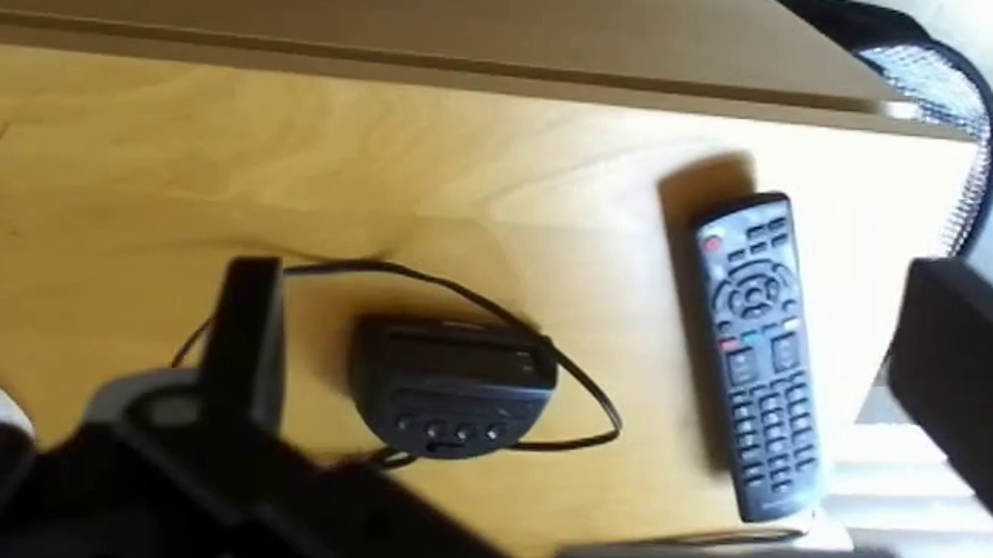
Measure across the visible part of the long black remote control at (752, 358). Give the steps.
True span ≈ 4.7 cm
Opposite edges: (716, 363), (806, 352)
Apparent span = √((806 - 716)² + (363 - 352)²) = 91 px
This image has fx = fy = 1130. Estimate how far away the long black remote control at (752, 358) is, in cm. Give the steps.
Depth = focal length · true span / apparent span = 1130 · 4.7 / 91 = 58.4 cm
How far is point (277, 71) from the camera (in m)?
0.483
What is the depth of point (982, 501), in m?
0.138
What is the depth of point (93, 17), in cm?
50.1
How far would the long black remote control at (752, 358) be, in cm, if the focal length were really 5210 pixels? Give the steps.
Depth = focal length · true span / apparent span = 5210 · 4.7 / 91 = 269.1 cm
